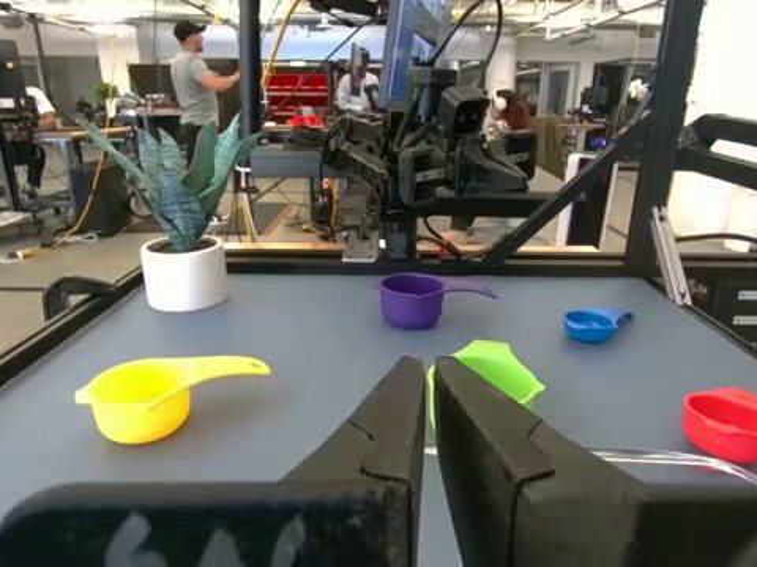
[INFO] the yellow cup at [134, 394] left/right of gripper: Left.
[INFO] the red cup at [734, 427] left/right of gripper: Right.
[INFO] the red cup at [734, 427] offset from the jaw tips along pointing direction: 9in.
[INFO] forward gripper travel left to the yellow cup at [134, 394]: 10in.
